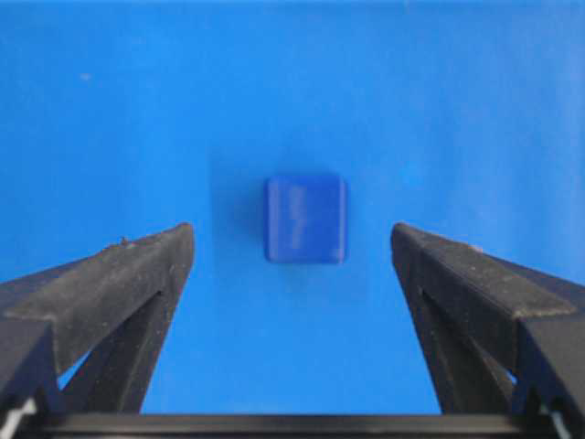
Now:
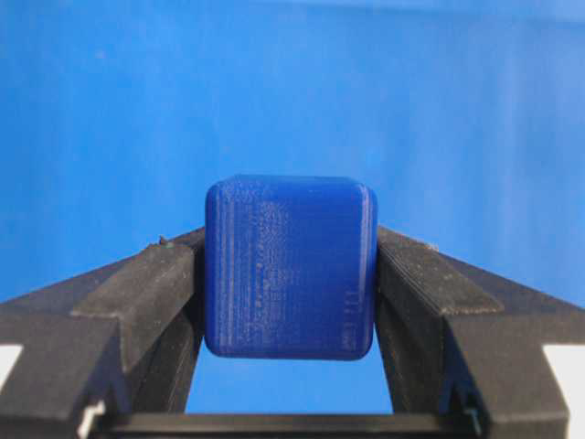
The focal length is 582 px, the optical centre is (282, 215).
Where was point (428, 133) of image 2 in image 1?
[477, 178]
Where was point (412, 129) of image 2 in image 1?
[458, 174]
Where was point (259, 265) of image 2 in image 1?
moved
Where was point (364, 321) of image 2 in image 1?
moved
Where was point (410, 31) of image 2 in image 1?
[450, 62]
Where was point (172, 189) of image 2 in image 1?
hidden
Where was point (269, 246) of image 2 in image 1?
moved
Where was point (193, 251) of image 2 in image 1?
on the gripper
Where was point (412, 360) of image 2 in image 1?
on the gripper
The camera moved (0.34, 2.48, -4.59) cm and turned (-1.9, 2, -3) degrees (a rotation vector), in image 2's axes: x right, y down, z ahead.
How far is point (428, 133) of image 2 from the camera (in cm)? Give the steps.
In image 1: (477, 178)
Lens distortion: small
Without the rotation = (477, 178) rotated by (1.9, -2, 3) degrees = (457, 169)
Shift in y = 169 − 133 = 36 px
Pixels from centre = 169 − 215 = -46 px
Depth = (focal length × move down − pixels from centre × move ahead) / shift = (582 × 2.48 − (-46) × (-4.59)) / 36 = (1443.36 − 211.14) / 36 = 1232.22 / 36 = 34.2 cm
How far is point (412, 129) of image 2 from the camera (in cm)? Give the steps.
In image 1: (458, 174)
Lens distortion: small
Without the rotation = (458, 174) rotated by (1.9, -2, 3) degrees = (439, 164)
Shift in y = 164 − 129 = 35 px
Pixels from centre = 164 − 215 = -51 px
Depth = (focal length × move down − pixels from centre × move ahead) / shift = (582 × 2.48 − (-51) × (-4.59)) / 35 = (1443.36 − 234.09) / 35 = 1209.27 / 35 = 34.6 cm
